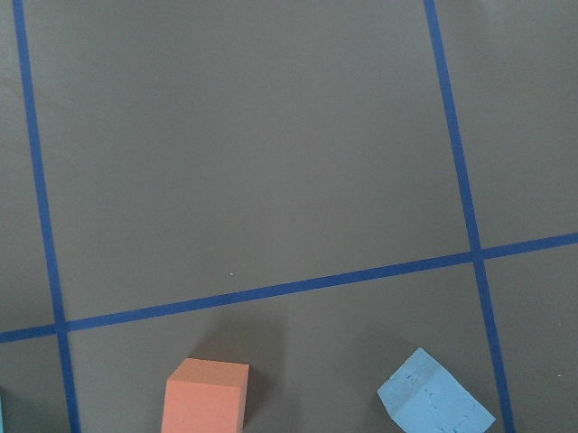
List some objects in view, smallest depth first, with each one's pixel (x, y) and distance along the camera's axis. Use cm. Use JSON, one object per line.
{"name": "orange block", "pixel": [202, 396], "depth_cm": 33.5}
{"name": "light blue block", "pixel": [422, 396], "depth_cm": 33.5}

